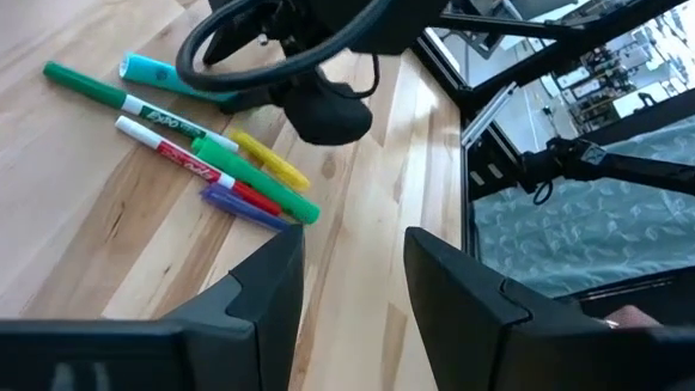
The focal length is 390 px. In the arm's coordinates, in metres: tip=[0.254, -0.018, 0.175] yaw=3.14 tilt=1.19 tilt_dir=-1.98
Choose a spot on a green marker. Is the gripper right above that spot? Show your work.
Green marker: pixel (113, 97)
Spot straight below the gripper: (122, 359)
Offset right in the image ≈ -0.061 m
Offset up in the image ≈ 0.151 m
Image right, in the arm's axes = (cos(yaw), sin(yaw)) = (cos(3.14), sin(3.14)) = (-1.000, 0.002)
Image up, in the arm's axes = (-sin(yaw), cos(yaw)) = (-0.002, -1.000)
Move = offset right × image right + offset up × image up = -0.061 × (-1.000, 0.002) + 0.151 × (-0.002, -1.000) = (0.061, -0.151) m
Goal = tip + move = (0.254, -0.018) + (0.061, -0.151) = (0.315, -0.169) m
Length of the move = √(0.061² + (-0.151)²) = 0.163 m
Lined up (within 0.02 m)? 0.163 ≥ 0.02, so no
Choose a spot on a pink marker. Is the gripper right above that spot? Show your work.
Pink marker: pixel (171, 151)
Spot straight below the gripper: (122, 359)
Offset right in the image ≈ -0.013 m (measured in the arm's xy plane; from this camera angle, the point appears right of the landing spot)
Offset up in the image ≈ 0.134 m
Image right, in the arm's axes = (cos(yaw), sin(yaw)) = (cos(3.14), sin(3.14)) = (-1.000, 0.002)
Image up, in the arm's axes = (-sin(yaw), cos(yaw)) = (-0.002, -1.000)
Move = offset right × image right + offset up × image up = -0.013 × (-1.000, 0.002) + 0.134 × (-0.002, -1.000) = (0.013, -0.134) m
Goal = tip + move = (0.254, -0.018) + (0.013, -0.134) = (0.267, -0.152) m
Length of the move = √(0.013² + (-0.134)²) = 0.135 m
Lined up (within 0.02 m)? 0.135 ≥ 0.02, so no
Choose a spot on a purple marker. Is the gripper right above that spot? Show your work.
Purple marker: pixel (219, 195)
Spot straight below the gripper: (122, 359)
Offset right in the image ≈ 0.030 m
Offset up in the image ≈ 0.117 m
Image right, in the arm's axes = (cos(yaw), sin(yaw)) = (cos(3.14), sin(3.14)) = (-1.000, 0.002)
Image up, in the arm's axes = (-sin(yaw), cos(yaw)) = (-0.002, -1.000)
Move = offset right × image right + offset up × image up = 0.030 × (-1.000, 0.002) + 0.117 × (-0.002, -1.000) = (-0.030, -0.117) m
Goal = tip + move = (0.254, -0.018) + (-0.030, -0.117) = (0.224, -0.135) m
Length of the move = √((-0.030)² + (-0.117)²) = 0.121 m
Lined up (within 0.02 m)? 0.121 ≥ 0.02, so no
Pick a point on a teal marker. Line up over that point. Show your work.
Teal marker: pixel (141, 69)
Spot straight below the gripper: (122, 359)
Offset right in the image ≈ -0.054 m (measured in the arm's xy plane; from this camera angle, the point appears right of the landing spot)
Offset up in the image ≈ 0.179 m
Image right, in the arm's axes = (cos(yaw), sin(yaw)) = (cos(3.14), sin(3.14)) = (-1.000, 0.002)
Image up, in the arm's axes = (-sin(yaw), cos(yaw)) = (-0.002, -1.000)
Move = offset right × image right + offset up × image up = -0.054 × (-1.000, 0.002) + 0.179 × (-0.002, -1.000) = (0.054, -0.179) m
Goal = tip + move = (0.254, -0.018) + (0.054, -0.179) = (0.308, -0.197) m
Length of the move = √(0.054² + (-0.179)²) = 0.187 m
Lined up before the move (within 0.02 m)? 0.187 ≥ 0.02, so no
